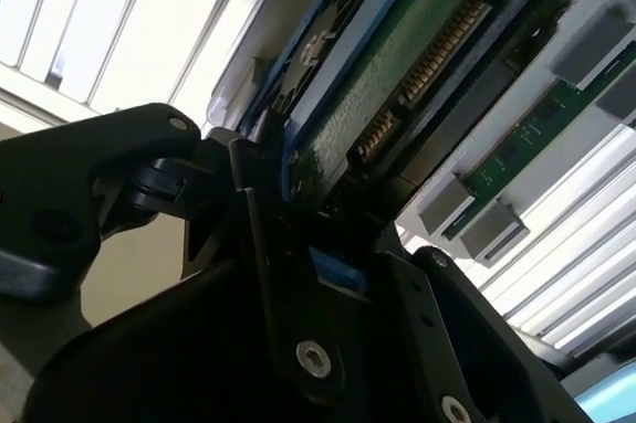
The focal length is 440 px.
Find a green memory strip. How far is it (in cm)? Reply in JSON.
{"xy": [563, 102], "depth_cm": 22.7}
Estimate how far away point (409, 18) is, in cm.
10.7
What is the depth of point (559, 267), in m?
0.311
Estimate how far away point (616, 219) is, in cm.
28.8
